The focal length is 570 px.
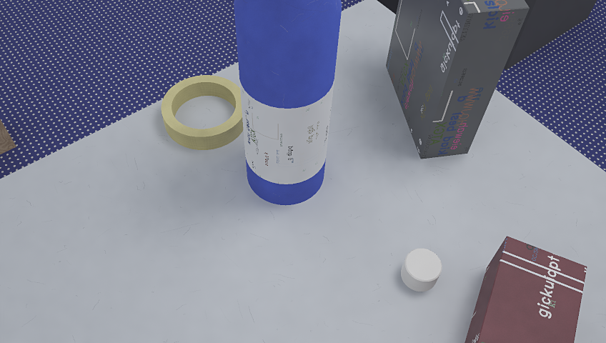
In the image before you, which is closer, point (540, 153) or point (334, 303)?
point (334, 303)

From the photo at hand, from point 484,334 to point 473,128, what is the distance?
248 millimetres

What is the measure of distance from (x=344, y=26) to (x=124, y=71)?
139.7cm

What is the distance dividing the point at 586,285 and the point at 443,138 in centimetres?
21.0

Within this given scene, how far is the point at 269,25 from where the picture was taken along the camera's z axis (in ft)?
1.431

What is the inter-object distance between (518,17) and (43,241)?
51.3 cm

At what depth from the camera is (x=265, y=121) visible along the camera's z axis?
52.1 centimetres

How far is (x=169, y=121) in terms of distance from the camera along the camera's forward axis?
660mm

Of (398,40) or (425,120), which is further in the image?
(398,40)

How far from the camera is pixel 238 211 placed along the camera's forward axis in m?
0.619

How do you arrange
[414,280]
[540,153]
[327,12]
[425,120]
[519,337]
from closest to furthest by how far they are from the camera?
1. [327,12]
2. [519,337]
3. [414,280]
4. [425,120]
5. [540,153]

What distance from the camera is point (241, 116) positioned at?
66.9 cm

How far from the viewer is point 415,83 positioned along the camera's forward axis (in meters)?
0.655

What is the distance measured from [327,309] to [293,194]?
5.00 inches

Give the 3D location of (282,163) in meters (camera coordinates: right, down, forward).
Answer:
(-0.020, -0.008, 0.565)

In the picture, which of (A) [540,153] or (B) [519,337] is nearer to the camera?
(B) [519,337]

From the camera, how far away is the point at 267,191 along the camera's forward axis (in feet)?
2.005

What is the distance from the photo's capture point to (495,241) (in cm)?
60.7

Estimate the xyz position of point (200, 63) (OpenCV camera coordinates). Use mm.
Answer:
(-369, -390, 2054)

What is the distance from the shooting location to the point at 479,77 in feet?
1.877

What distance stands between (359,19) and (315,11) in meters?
0.400

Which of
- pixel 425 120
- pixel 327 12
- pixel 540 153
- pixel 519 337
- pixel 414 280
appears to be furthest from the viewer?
pixel 540 153

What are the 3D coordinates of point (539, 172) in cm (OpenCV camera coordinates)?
(27.6, 0.1, 66.4)
